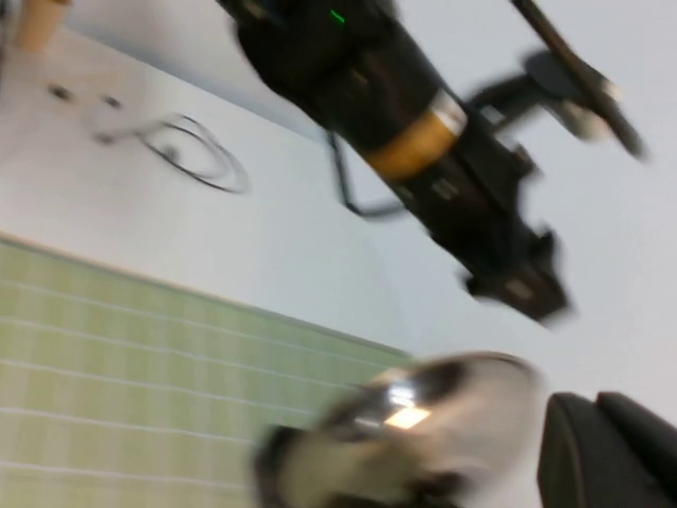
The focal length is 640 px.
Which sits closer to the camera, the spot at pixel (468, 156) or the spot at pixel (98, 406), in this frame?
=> the spot at pixel (468, 156)
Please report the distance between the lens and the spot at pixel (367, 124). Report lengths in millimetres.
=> 309 mm
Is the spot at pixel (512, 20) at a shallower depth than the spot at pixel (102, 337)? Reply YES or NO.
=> NO
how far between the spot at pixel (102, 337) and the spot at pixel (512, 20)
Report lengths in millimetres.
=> 609 mm
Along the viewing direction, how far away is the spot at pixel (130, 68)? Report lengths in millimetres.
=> 952 mm
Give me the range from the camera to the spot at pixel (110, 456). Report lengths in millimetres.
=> 503 mm
